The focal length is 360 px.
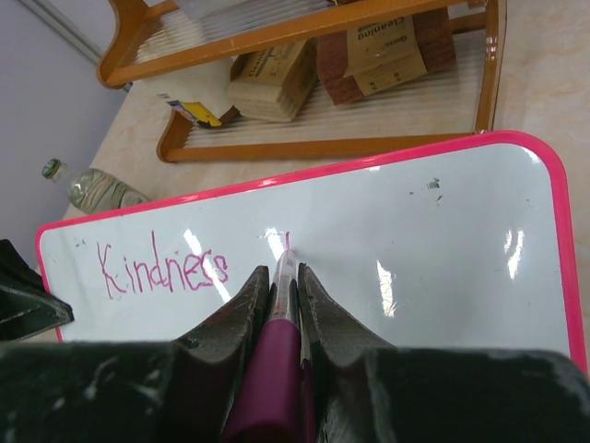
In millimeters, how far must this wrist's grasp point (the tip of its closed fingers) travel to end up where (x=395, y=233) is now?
70

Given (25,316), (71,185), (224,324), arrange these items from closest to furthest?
1. (224,324)
2. (25,316)
3. (71,185)

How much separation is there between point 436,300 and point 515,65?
1.091 feet

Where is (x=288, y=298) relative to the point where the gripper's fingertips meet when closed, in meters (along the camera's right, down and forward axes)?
(0.001, 0.004, -0.033)

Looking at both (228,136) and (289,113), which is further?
(228,136)

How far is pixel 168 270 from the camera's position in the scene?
272mm

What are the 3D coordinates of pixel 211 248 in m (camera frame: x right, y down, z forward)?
(-0.057, 0.016, 0.248)

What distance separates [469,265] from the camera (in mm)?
174

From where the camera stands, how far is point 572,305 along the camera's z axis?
0.157 meters

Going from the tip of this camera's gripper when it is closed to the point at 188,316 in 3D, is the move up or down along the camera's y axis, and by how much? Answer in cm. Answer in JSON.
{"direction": "down", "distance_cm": 4.8}

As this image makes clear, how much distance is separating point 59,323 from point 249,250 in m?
0.239

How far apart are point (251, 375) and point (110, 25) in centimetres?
85.4

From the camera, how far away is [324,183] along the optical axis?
0.660 ft

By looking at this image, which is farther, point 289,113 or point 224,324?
point 289,113

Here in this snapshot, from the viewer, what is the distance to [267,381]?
0.218 feet

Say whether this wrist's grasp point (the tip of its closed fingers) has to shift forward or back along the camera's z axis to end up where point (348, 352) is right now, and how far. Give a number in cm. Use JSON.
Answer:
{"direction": "back", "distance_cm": 7.9}

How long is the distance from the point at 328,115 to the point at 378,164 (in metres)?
0.311

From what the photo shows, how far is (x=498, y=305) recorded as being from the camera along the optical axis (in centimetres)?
17.0

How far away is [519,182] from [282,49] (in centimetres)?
40.3

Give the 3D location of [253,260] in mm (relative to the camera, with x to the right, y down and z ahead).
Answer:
(-26, 23, 232)

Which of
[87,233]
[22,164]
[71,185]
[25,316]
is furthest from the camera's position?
[22,164]

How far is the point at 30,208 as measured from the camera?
2.409 ft

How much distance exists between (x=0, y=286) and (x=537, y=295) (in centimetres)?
43.1

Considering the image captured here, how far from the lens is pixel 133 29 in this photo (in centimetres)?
53.4

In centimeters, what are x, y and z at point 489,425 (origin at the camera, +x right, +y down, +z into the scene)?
(1.6, 1.7, 3.0)

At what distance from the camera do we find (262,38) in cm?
35.7

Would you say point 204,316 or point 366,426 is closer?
point 366,426
